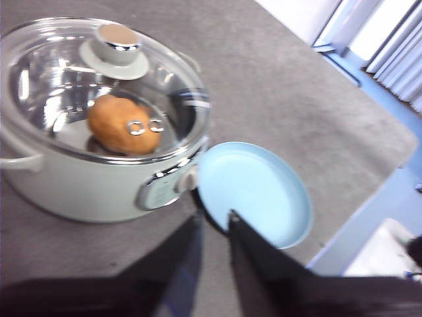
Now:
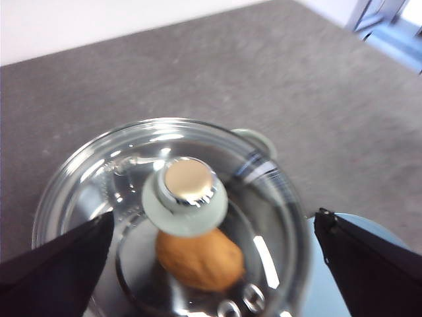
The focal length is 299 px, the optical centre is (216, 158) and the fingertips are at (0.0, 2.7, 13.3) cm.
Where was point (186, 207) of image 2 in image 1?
[114, 50]
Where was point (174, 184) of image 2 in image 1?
[108, 37]
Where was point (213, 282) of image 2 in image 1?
[131, 141]
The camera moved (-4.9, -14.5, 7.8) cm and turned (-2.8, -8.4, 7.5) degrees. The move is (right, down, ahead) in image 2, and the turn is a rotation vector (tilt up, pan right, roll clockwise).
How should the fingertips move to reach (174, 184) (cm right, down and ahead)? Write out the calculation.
Same point in image 1: (108, 37)
Lens distortion: small
With the camera's turn undone = (108, 37) rotated by (2.8, 8.4, -7.5) degrees = (139, 38)
Disparity in y = 38 − 184 = -146 px
Pixels from centre = 38 − 158 = -120 px
Depth = (focal length × move down − pixels from centre × move ahead) / disparity = (299 × (-14.5) − (-120) × 7.8) / (-146) = (-4335.5 − (-936)) / (-146) = -3399.5 / (-146) = 23.3 cm
Right of the camera = (x − centre x) × depth / focal length = (174 − 216) × 23.3 / 299 = -3.3 cm
Down from the camera = (y − centre y) × depth / focal length = (184 − 158) × 23.3 / 299 = 2.0 cm
Offset = (right, down, depth) − fingertips = (-3.3, 2.0, 23.3) − (0.0, 2.7, 13.3) = (-3.3, -0.7, 10.0) cm
Between the fingers? no
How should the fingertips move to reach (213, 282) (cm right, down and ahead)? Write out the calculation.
Same point in image 1: (131, 141)
Lens distortion: small
With the camera's turn undone = (131, 141) rotated by (2.8, 8.4, -7.5) degrees = (174, 135)
Disparity in y = 135 − 282 = -147 px
Pixels from centre = 135 − 158 = -23 px
Depth = (focal length × move down − pixels from centre × move ahead) / disparity = (299 × (-14.5) − (-23) × 7.8) / (-147) = (-4335.5 − (-179.4)) / (-147) = -4156.1 / (-147) = 28.3 cm
Right of the camera ≈ -0.2 cm
Down from the camera ≈ 11.6 cm
Offset = (right, down, depth) − fingertips = (-0.2, 11.6, 28.3) − (0.0, 2.7, 13.3) = (-0.2, 8.9, 15.0) cm
Between the fingers? no
